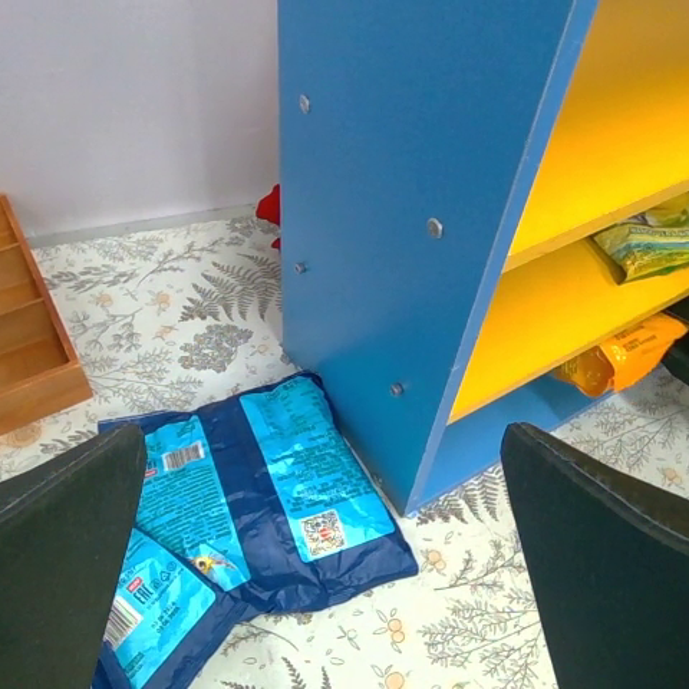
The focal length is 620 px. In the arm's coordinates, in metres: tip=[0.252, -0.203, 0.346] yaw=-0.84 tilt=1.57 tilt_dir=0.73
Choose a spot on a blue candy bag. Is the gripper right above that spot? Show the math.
Blue candy bag: pixel (263, 508)
Spot straight below the gripper: below the picture
Gap right in the picture ~ -0.029 m
Gap up in the picture ~ 0.115 m
Picture right, in the arm's axes = (cos(yaw), sin(yaw)) = (cos(-0.84), sin(-0.84)) = (0.667, -0.745)
Picture up, in the arm's axes = (-sin(yaw), cos(yaw)) = (0.745, 0.667)
Move = gap right * picture right + gap up * picture up = -0.029 * (0.667, -0.745) + 0.115 * (0.745, 0.667) = (0.066, 0.098) m
Target = tip + move = (0.252, -0.203) + (0.066, 0.098) = (0.318, -0.105) m
Length of the move = sqrt(0.066**2 + 0.098**2) = 0.118 m
Lined up (within 0.02 m)? 0.118 >= 0.02, so no
